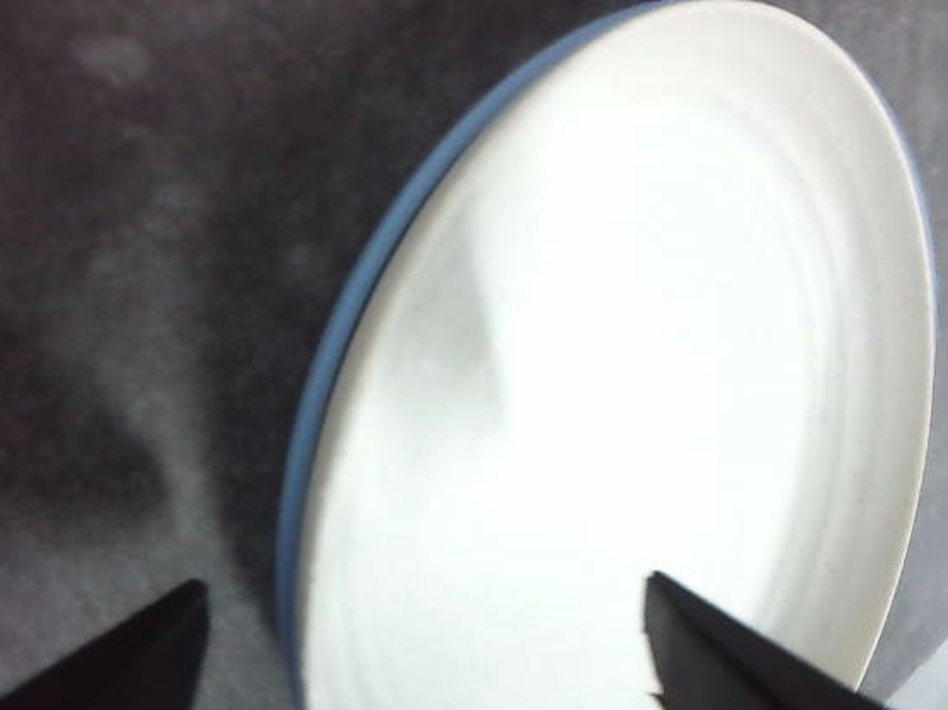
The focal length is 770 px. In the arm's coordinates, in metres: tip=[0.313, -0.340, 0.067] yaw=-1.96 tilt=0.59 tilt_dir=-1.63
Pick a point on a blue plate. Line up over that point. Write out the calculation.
Blue plate: pixel (317, 428)
Going straight down, the gripper lands at: (358, 548)
Offset right in the image: about -0.009 m
Offset up in the image: about 0.024 m
Image right, in the arm's axes = (cos(yaw), sin(yaw)) = (cos(-1.96), sin(-1.96)) = (-0.379, -0.925)
Image up, in the arm's axes = (-sin(yaw), cos(yaw)) = (0.925, -0.379)
Move = offset right * image right + offset up * image up = -0.009 * (-0.379, -0.925) + 0.024 * (0.925, -0.379) = (0.026, -0.001) m
New position = tip + move = (0.313, -0.340) + (0.026, -0.001) = (0.339, -0.341) m
Length of the move = sqrt(0.026^2 + (-0.001)^2) = 0.026 m
Lined up before moving (within 0.02 m)? 0.026 >= 0.02, so no
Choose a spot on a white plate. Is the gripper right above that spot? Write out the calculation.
White plate: pixel (639, 428)
Going straight down, the gripper lands at: (358, 548)
Offset right in the image: about 0.077 m
Offset up in the image: about 0.014 m
Image right, in the arm's axes = (cos(yaw), sin(yaw)) = (cos(-1.96), sin(-1.96)) = (-0.379, -0.925)
Image up, in the arm's axes = (-sin(yaw), cos(yaw)) = (0.925, -0.379)
Move = offset right * image right + offset up * image up = 0.077 * (-0.379, -0.925) + 0.014 * (0.925, -0.379) = (-0.016, -0.077) m
New position = tip + move = (0.313, -0.340) + (-0.016, -0.077) = (0.297, -0.417) m
Length of the move = sqrt((-0.016)^2 + (-0.077)^2) = 0.079 m
Lined up (within 0.02 m)? 0.079 >= 0.02, so no
